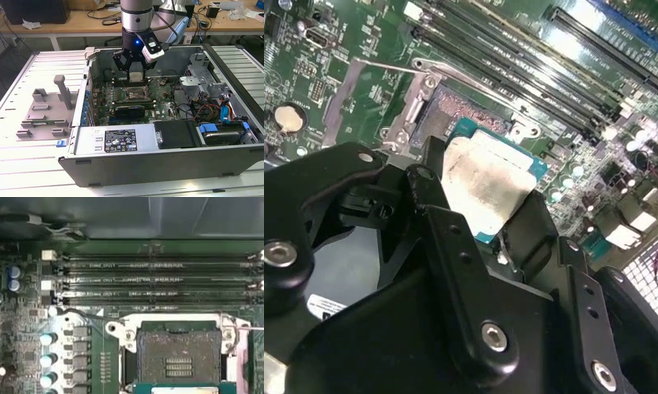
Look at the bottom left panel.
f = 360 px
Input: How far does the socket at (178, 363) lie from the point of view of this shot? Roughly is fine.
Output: 10 inches
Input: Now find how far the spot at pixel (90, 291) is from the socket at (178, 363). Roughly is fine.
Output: 3 inches
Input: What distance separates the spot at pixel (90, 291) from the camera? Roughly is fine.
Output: 10 inches
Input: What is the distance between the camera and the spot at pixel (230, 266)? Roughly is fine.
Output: 10 inches
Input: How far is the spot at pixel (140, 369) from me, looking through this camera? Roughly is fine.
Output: 10 inches
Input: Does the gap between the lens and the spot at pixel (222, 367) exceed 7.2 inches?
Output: yes
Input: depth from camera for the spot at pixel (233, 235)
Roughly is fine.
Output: 10 inches
